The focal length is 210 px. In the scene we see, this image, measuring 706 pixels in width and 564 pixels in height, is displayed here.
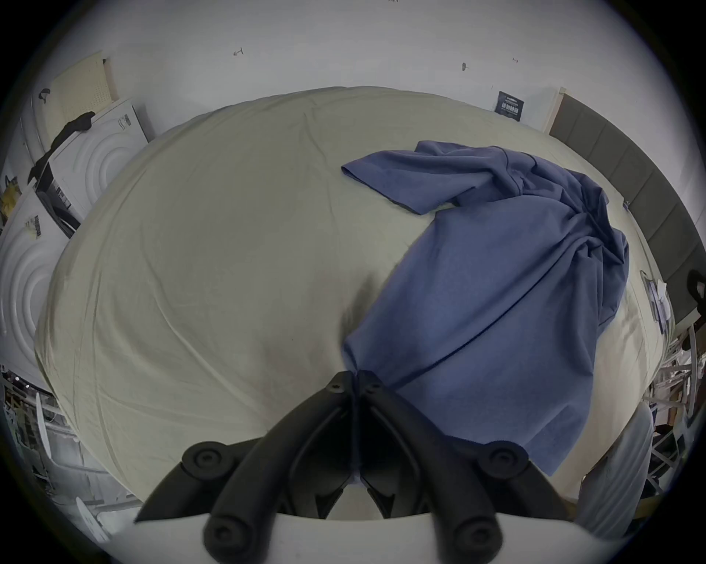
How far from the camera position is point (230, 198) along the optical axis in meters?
0.20

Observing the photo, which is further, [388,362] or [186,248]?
[186,248]

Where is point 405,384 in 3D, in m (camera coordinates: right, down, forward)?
(0.037, 0.071, 0.132)

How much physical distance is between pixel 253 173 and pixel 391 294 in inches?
8.74

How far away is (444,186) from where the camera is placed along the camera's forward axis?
180 mm

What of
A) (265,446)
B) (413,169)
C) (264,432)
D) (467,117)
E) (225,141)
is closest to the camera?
(265,446)

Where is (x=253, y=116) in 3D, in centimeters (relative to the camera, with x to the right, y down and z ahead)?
(-25.1, -42.2, 37.9)

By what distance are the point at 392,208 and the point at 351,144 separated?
147 millimetres

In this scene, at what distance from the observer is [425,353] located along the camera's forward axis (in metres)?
0.14

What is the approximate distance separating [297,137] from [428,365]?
34.9 centimetres

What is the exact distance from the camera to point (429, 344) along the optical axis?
138 millimetres

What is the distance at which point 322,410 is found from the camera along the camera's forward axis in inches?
2.82

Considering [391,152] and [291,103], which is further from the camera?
[291,103]

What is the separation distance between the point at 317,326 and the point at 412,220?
4.79 inches

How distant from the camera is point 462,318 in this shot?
14.5 centimetres

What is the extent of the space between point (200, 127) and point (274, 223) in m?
0.65

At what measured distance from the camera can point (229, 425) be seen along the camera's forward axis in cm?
9.5

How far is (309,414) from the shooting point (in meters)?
0.07

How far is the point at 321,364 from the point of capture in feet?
0.39

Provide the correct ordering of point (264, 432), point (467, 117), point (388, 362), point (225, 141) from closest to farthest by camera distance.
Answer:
1. point (264, 432)
2. point (388, 362)
3. point (225, 141)
4. point (467, 117)

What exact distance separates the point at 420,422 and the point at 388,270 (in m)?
0.11

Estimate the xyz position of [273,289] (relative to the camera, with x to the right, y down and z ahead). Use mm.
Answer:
(-57, 5, 143)

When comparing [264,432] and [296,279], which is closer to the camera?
[264,432]
